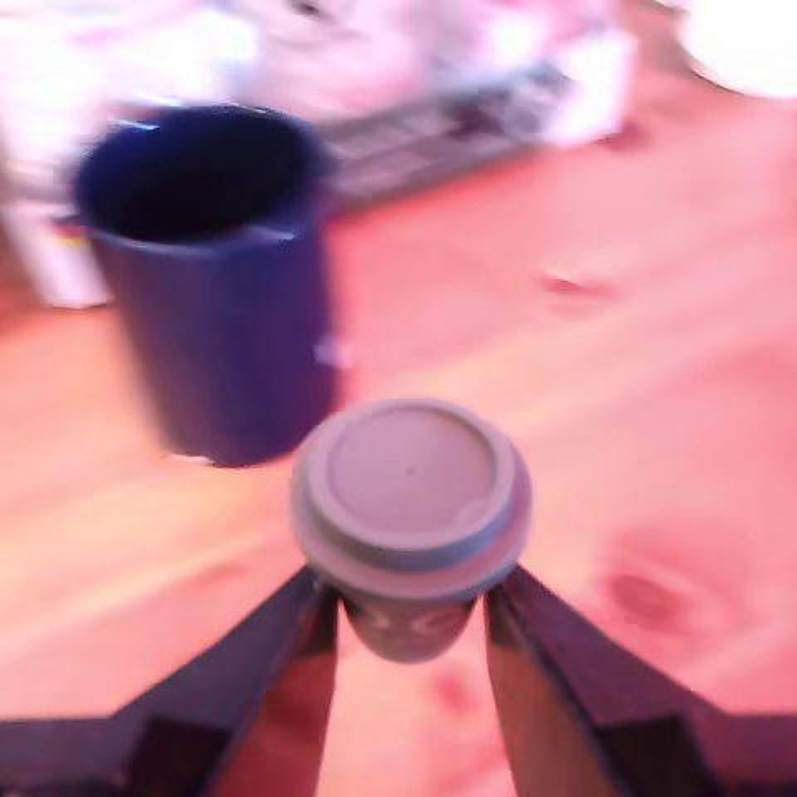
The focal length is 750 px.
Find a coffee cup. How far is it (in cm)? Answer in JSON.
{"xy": [410, 493], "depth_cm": 10.6}
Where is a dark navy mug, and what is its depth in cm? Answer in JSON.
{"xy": [200, 200], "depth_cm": 27.2}
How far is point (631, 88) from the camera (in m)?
0.450
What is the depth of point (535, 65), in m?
0.363
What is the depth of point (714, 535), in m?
0.247
